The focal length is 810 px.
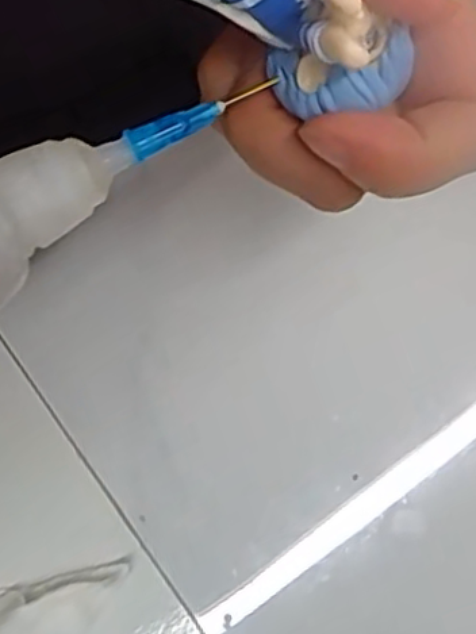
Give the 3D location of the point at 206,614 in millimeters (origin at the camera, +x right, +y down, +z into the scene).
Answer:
(-10, 92, 257)

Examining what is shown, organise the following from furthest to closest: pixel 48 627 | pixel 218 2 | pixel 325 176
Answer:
pixel 48 627, pixel 325 176, pixel 218 2

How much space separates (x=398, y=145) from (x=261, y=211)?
128 mm

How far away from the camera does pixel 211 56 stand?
0.564 ft

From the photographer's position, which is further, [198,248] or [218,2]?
[198,248]

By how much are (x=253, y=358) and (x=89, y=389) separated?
0.178ft

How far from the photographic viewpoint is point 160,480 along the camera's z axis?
0.867 feet

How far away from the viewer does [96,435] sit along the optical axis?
0.266 metres

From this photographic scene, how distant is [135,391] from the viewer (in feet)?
0.879

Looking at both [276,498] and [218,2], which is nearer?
[218,2]

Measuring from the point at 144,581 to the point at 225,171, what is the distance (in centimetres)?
13.4

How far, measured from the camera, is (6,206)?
136mm

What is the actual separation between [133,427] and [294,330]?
2.42 inches

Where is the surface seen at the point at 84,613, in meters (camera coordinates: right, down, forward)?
(-0.046, 0.088, 0.250)

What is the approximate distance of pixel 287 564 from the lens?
0.858 feet

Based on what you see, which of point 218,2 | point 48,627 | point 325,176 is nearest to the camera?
point 218,2

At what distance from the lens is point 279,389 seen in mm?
268

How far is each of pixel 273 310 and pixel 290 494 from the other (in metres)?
0.060

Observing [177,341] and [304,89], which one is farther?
[177,341]

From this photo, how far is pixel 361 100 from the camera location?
14.6 centimetres

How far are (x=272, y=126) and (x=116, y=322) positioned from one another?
127mm

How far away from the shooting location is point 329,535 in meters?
0.263

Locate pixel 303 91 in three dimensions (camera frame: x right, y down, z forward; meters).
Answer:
(0.012, -0.042, 0.147)
